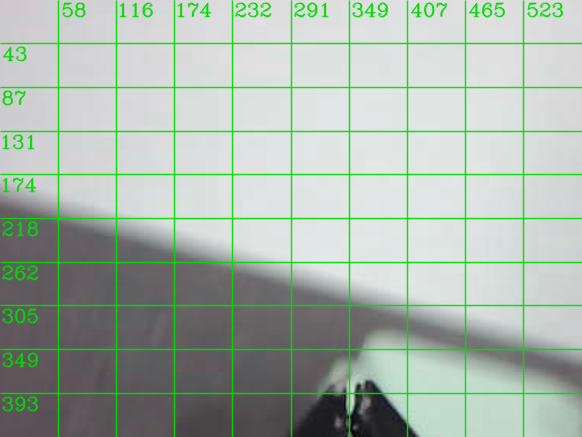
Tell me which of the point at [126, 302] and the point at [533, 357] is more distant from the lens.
The point at [533, 357].
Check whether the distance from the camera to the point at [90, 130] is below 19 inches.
no
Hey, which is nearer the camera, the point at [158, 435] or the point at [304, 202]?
The point at [158, 435], it seems.
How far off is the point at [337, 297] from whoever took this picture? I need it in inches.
Maybe 29.7 inches.
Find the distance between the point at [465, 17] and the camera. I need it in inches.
It's roughly 27.6 inches from the lens.
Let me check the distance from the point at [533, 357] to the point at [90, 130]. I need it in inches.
They're about 21.0 inches apart.
